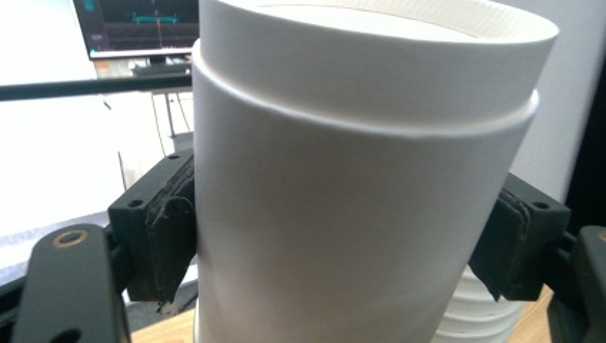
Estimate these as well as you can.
Point (x=57, y=153) has a depth from the camera of 165 centimetres.
Point (x=412, y=280) lies at roughly 6 centimetres from the camera.
From the viewpoint of this photo, point (x=152, y=277) is 7 centimetres away.
Relative to the camera, point (x=522, y=283) sits at a depth of 7 centimetres.
Seen from the camera, point (x=90, y=120) lies at a depth of 186 centimetres.
Point (x=83, y=107) sits 187 centimetres from the camera.
The distance from point (x=522, y=283) to point (x=60, y=62) is 209 centimetres.
